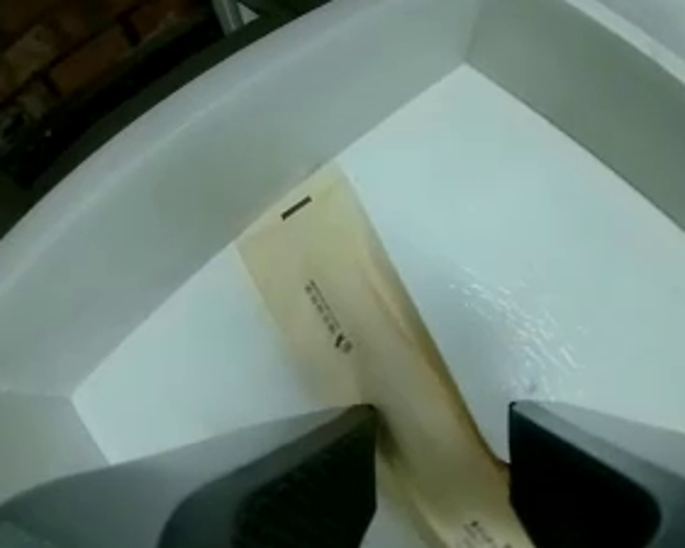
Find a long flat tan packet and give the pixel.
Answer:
(369, 342)

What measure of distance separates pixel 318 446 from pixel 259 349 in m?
0.054

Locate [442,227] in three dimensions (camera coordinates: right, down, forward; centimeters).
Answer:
(3.8, -1.7, 13.6)

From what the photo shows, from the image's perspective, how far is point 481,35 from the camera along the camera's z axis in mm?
134

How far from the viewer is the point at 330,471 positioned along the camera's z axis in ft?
0.298

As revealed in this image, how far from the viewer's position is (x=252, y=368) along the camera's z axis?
0.439ft

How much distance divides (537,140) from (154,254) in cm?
15.8

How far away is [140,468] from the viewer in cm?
7.3

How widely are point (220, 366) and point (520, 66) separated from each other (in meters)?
0.172

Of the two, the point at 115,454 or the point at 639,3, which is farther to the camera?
the point at 639,3

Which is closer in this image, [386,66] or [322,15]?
[322,15]

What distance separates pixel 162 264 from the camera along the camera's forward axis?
0.432 feet

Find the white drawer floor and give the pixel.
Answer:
[615,242]

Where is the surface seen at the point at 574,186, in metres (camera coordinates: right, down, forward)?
(0.096, -0.035, 0.130)

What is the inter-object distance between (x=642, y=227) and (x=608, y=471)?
11.3cm

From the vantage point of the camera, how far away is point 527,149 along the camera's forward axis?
137 millimetres

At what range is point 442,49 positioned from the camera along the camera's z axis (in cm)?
13.7

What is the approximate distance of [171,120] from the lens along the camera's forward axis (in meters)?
0.099

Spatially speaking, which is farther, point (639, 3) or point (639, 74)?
point (639, 3)
